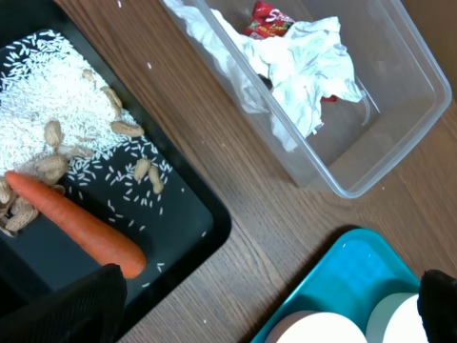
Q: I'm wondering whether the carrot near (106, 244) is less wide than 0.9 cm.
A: No
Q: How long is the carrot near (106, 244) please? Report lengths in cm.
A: Looks like 13.9 cm.
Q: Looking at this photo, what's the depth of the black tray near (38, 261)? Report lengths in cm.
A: Roughly 26.8 cm.
